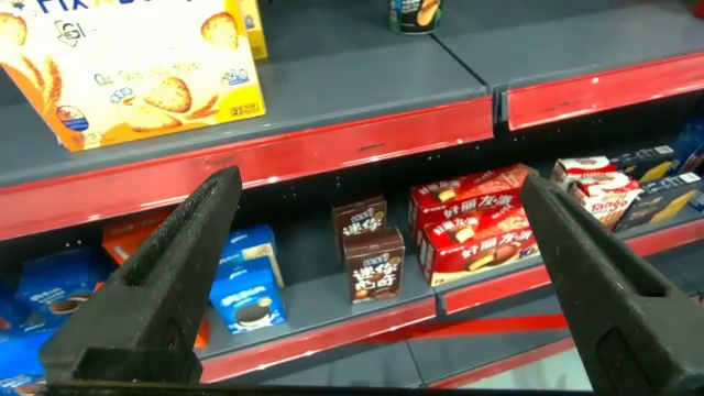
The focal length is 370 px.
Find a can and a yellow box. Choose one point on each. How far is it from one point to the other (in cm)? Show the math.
Can: at (424, 21), depth ≈ 44.1 cm
Yellow box: at (130, 69), depth ≈ 28.0 cm
Gap across the image ≈ 28.2 cm
Depth gap = 44.1 - 28.0 = 16.1 cm
Straight-line distance = sqrt(gap across the image^2 + depth gap^2) = sqrt(28.2^2 + 16.1^2) = 32.5 cm
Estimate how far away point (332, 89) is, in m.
0.36
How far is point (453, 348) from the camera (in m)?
0.98
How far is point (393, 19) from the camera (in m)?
0.45
